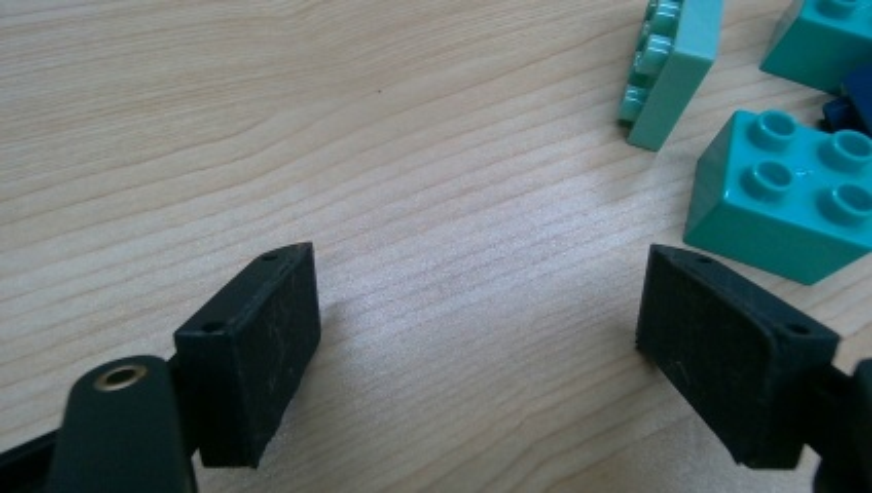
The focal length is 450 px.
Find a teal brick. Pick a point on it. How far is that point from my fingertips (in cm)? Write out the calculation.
Where the fingertips would meet: pixel (474, 276), depth ≈ 11.4 cm
Teal brick: pixel (788, 196), depth ≈ 10.0 cm
Ahead = object depth - fingertip depth = 10.0 - 11.4 = -1.4 cm
Right of the fingertips ≈ 7.0 cm
Down from the fingertips ≈ -1.9 cm
Distance = √(ahead² + right² + down²) = √((-1.4)² + 7.0² + (-1.9)²) = 7.4 cm
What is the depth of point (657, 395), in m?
0.098
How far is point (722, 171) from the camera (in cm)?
10.5
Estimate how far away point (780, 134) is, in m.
0.110
